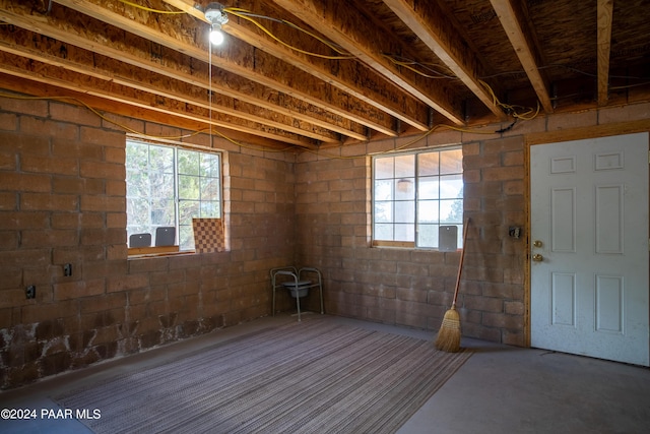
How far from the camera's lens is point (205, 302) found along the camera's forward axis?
170 inches

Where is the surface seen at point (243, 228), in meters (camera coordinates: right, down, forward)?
(-1.06, 0.14, 4.78)

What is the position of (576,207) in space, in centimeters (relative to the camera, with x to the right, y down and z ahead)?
(240, -9, 352)

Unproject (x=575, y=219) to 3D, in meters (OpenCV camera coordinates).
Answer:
(2.39, 0.02, 3.53)

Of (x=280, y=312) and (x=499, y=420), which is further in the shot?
(x=280, y=312)

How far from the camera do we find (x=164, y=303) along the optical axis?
12.8 feet

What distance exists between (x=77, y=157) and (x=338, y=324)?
3318 millimetres

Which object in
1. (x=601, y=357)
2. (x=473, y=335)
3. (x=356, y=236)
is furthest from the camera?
(x=356, y=236)

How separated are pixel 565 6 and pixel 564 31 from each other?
0.35m

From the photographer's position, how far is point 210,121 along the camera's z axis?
3.72 metres

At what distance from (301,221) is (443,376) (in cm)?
306

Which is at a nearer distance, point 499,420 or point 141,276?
point 499,420

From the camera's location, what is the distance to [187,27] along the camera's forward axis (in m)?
2.25

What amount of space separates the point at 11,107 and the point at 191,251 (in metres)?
2.08

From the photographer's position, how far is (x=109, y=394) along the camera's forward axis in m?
2.77

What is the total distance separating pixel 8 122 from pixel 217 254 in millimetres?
2303

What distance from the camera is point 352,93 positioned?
2988 millimetres

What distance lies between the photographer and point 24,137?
2994 mm

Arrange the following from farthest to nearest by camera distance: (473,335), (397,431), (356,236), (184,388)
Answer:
1. (356,236)
2. (473,335)
3. (184,388)
4. (397,431)

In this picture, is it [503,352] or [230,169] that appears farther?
[230,169]

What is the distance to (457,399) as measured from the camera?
8.80 feet

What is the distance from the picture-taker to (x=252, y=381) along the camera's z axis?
9.82ft

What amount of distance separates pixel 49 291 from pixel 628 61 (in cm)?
530
